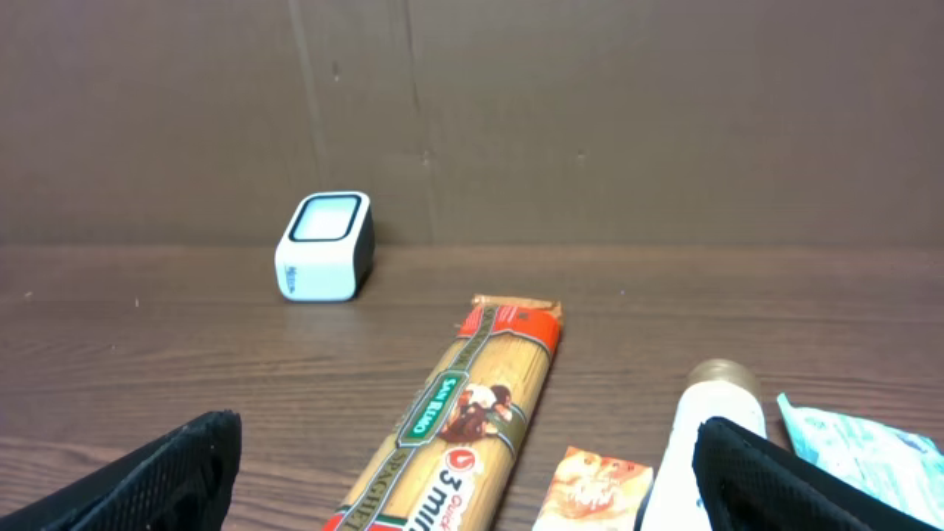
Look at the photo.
Determine whether the teal packet @ <887, 459> is within 20 cm of the end-effector fingertips.
Answer:
no
What's the left-right and up-down distance between where the gripper is pointing and the orange packet @ <598, 491>?
Answer:
Translate 7.0 cm to the right and 14.8 cm down.
How far should the end effector advance along its axis to be level with the orange packet @ <598, 491>?
Answer:
11.2 cm ahead.
